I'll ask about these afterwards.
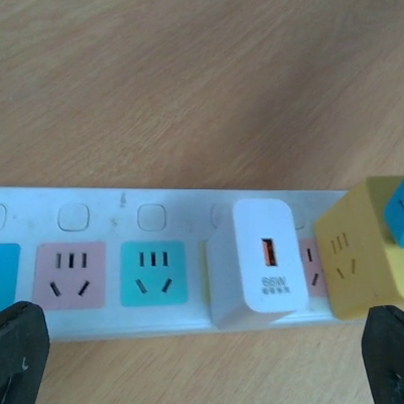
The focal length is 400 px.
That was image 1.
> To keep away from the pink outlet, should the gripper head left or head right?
Right.
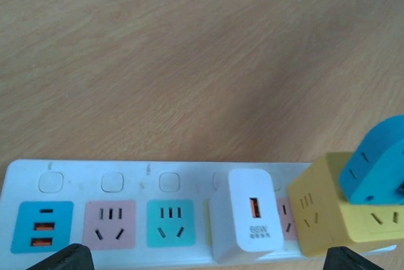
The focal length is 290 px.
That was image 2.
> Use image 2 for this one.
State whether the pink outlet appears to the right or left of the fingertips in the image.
Left.
